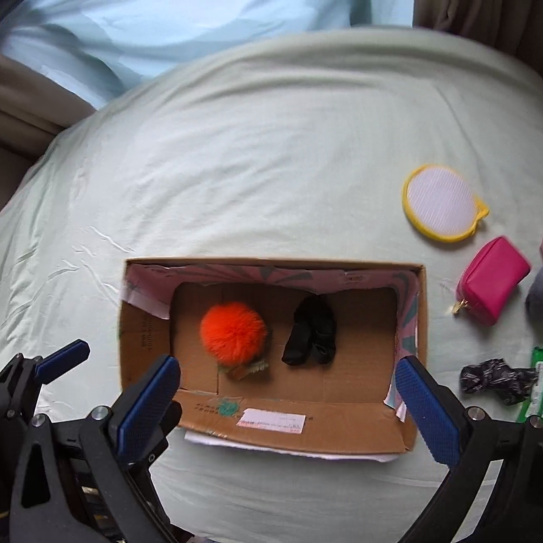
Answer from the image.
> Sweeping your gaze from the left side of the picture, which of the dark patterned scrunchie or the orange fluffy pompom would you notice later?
the dark patterned scrunchie
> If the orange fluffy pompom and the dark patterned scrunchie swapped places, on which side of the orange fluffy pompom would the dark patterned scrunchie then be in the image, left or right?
left
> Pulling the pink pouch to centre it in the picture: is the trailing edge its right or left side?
right
